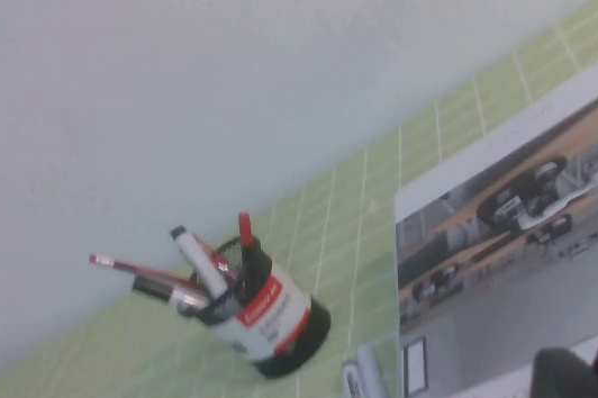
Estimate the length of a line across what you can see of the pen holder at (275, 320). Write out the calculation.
True size: about 7.5 cm
Opposite edges: (232, 346), (286, 274)
Size in the image = sqrt((286 - 232)^2 + (346 - 274)^2) = 90 px
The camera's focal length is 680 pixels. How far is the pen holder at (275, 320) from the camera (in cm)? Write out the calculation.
Distance from the camera = focal length * true size / size in the image = 680 * 7.5 / 90 = 56.7 cm
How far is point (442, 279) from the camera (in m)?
0.41
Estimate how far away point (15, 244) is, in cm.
97.1
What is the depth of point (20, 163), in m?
0.87
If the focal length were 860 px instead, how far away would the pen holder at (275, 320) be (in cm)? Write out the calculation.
Distance from the camera = focal length * true size / size in the image = 860 * 7.5 / 90 = 71.7 cm
